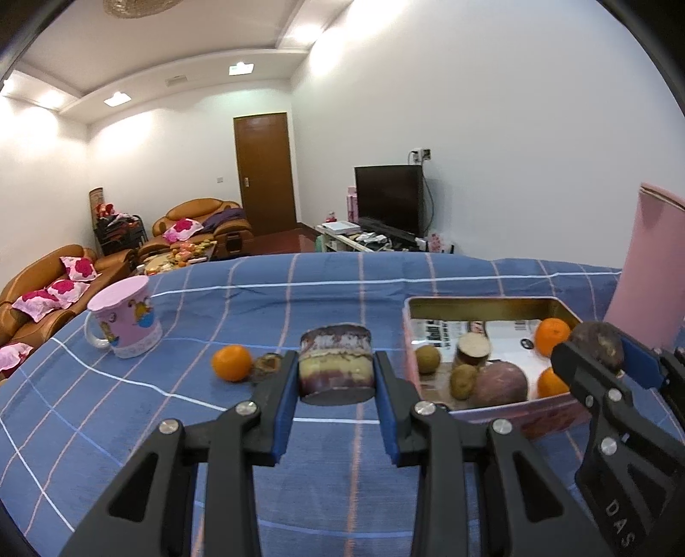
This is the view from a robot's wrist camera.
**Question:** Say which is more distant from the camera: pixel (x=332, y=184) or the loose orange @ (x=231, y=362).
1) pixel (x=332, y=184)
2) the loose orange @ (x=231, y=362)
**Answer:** 1

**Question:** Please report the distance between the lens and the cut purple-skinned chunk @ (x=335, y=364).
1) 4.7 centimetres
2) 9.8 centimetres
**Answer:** 2

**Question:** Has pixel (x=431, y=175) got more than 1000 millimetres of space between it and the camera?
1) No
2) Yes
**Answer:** 2

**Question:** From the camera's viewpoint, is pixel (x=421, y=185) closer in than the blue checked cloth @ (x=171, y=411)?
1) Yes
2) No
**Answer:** 2

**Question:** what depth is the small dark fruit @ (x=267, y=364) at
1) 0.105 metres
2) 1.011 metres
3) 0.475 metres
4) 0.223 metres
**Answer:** 4

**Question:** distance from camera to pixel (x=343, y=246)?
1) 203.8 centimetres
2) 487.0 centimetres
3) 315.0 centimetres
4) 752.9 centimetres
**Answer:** 1

